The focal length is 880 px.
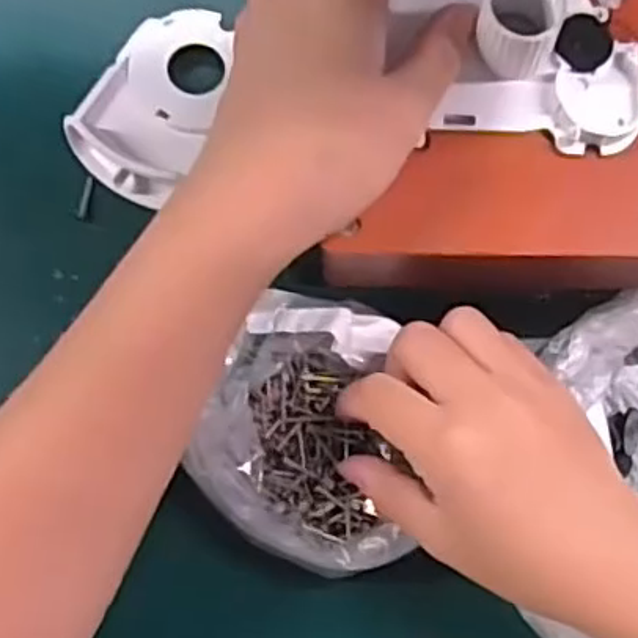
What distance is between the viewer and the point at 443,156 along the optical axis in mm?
315

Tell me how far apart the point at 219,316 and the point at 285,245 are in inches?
1.22

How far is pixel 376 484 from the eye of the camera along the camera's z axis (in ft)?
1.047

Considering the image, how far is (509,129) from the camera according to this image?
315 millimetres

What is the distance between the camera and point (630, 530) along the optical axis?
0.273 m

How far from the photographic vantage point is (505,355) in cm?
30.5

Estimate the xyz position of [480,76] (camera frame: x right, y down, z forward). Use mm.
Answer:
(57, -83, 314)

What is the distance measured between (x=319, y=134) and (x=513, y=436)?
11.2cm

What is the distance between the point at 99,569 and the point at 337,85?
0.582 ft

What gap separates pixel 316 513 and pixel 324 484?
0.011m

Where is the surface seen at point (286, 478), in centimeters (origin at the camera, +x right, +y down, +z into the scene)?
(-1.2, 6.2, 34.0)

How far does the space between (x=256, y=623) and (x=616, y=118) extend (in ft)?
0.774

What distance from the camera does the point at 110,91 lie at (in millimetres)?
388

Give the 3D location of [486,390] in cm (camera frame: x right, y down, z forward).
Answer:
(5.7, 2.4, 29.1)

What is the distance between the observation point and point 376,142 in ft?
0.950

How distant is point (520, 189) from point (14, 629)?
0.226m

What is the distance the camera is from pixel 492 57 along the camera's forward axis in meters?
0.312

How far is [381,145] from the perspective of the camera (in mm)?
291
